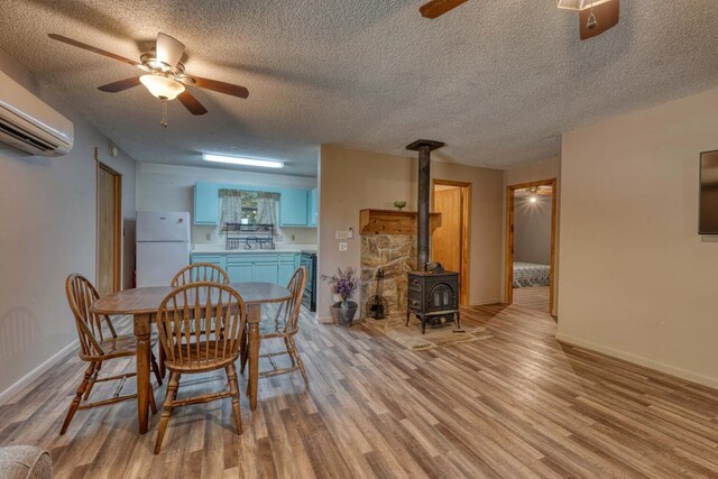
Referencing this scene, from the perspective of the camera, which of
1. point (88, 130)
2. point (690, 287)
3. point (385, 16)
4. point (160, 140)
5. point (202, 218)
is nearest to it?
point (385, 16)

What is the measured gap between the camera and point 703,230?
2498 mm

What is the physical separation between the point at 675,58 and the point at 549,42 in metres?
0.97

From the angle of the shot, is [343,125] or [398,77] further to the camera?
[343,125]

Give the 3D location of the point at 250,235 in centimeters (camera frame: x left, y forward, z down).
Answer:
(216, 603, -9)

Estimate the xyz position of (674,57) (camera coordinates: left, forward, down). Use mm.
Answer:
(-2132, 2037, -1227)

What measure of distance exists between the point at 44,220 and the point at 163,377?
1697 mm

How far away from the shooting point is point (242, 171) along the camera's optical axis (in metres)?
5.79

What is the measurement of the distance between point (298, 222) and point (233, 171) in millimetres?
1559

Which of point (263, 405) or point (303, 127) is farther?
point (303, 127)

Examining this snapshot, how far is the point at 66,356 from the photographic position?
2889 millimetres

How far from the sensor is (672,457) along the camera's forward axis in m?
1.69

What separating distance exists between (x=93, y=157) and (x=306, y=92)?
9.03ft

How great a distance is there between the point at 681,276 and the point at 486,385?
201cm

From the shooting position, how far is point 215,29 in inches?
72.4

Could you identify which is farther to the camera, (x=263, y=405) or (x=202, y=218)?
(x=202, y=218)

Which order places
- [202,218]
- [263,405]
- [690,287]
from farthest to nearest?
[202,218] > [690,287] > [263,405]

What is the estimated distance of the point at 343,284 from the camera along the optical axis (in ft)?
13.4

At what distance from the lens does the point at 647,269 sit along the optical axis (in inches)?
113

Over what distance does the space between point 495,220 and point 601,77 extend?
332cm

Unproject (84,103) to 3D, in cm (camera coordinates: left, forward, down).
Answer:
(264, 291, -131)

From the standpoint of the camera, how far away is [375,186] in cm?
451

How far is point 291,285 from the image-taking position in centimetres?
288
